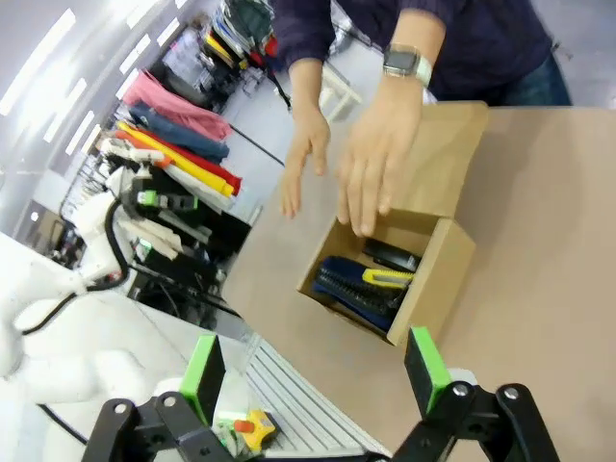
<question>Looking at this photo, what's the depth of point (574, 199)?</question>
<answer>14.7in.</answer>
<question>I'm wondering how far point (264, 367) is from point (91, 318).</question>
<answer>48.0in.</answer>
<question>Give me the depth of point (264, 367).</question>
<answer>36.2in.</answer>
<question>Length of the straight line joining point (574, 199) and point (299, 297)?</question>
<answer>21.5in.</answer>
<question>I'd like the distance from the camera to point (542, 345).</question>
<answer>13.2in.</answer>
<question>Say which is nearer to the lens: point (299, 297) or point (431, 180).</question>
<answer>Point (431, 180).</answer>
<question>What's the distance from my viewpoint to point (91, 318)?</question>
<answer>61.9in.</answer>
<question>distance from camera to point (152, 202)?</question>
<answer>25.1in.</answer>
